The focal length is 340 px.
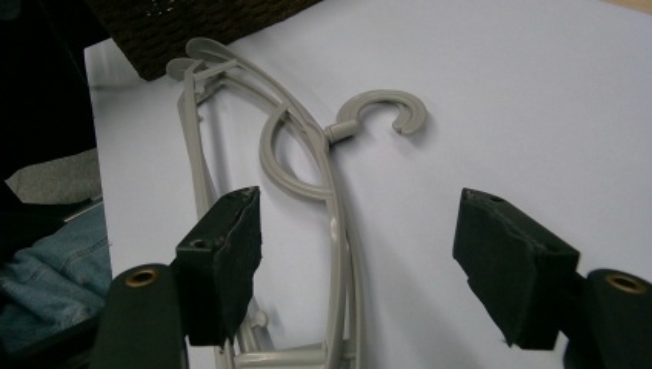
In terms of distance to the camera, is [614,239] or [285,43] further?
[285,43]

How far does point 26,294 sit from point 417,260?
0.370m

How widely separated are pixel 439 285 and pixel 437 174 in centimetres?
8.2

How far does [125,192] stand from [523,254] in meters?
0.319

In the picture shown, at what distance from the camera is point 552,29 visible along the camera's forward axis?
12.28 inches

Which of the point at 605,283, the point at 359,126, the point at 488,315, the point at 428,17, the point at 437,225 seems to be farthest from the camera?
the point at 428,17

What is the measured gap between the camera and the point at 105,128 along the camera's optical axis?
369 mm

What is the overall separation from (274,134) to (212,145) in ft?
0.200

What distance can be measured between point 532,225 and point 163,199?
279 mm

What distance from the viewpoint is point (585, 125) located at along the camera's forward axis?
239mm

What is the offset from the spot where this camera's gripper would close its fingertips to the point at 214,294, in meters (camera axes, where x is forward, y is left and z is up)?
(-0.042, 0.032, -0.017)

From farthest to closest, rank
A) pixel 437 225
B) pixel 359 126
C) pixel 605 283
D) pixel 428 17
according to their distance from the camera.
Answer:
1. pixel 428 17
2. pixel 359 126
3. pixel 437 225
4. pixel 605 283

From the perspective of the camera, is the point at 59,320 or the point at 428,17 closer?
the point at 59,320

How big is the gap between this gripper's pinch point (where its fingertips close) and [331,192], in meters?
0.119

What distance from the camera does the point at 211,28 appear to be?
0.404 meters

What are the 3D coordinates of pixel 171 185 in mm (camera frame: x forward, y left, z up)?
(294, 136, -1)

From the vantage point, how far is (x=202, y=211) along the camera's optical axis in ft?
0.838

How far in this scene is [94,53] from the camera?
50.0 cm

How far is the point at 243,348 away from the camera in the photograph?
0.190 meters

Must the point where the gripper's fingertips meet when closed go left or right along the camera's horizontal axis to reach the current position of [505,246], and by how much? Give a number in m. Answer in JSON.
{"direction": "right", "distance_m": 0.033}

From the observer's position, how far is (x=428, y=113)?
0.280 metres

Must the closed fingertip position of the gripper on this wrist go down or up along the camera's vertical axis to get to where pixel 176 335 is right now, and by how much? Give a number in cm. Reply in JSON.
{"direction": "down", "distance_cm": 1.8}

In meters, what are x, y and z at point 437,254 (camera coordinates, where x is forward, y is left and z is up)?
(0.205, -0.069, -0.043)

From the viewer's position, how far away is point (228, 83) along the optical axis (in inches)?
14.38

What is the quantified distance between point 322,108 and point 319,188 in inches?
4.08

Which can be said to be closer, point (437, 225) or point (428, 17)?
point (437, 225)

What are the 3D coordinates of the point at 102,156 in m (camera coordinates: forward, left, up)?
(0.340, 0.228, 0.029)
